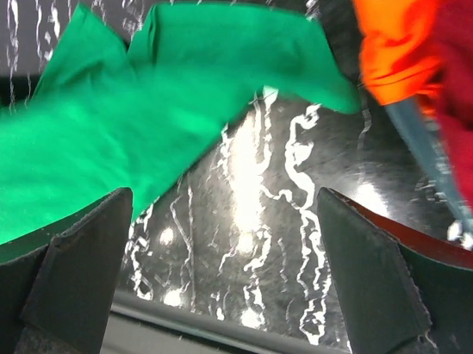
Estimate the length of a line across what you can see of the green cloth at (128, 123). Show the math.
Real span ≈ 22.7 cm
Edge pixels: (75, 12), (162, 193)
Span in pixels = sqrt((162 - 75)^2 + (193 - 12)^2) = 201 px
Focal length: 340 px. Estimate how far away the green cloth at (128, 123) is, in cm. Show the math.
Depth = focal length * real span / span in pixels = 340 * 22.7 / 201 = 38.4 cm
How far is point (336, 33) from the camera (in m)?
0.28
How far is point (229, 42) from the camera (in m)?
0.31
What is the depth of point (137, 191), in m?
0.38
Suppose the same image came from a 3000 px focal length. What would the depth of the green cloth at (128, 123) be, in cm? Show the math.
Depth = focal length * real span / span in pixels = 3000 * 22.7 / 201 = 338.8 cm
